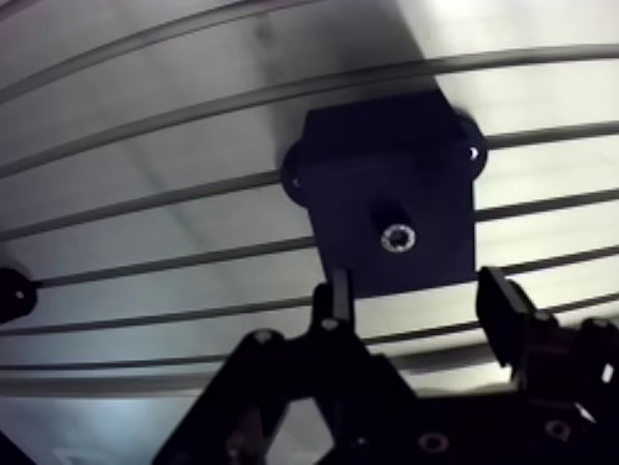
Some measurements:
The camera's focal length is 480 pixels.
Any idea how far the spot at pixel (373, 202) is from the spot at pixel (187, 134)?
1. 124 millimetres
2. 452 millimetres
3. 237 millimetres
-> 1
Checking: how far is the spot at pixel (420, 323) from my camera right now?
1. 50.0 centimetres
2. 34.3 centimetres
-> 2
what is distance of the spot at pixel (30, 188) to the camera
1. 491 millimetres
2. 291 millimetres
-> 2
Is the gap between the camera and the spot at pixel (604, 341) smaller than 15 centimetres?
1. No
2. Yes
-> 2
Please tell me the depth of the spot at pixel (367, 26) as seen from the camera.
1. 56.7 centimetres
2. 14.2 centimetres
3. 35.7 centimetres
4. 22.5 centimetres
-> 4
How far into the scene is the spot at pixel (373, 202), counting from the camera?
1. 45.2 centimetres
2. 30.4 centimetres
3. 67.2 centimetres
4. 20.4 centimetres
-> 4
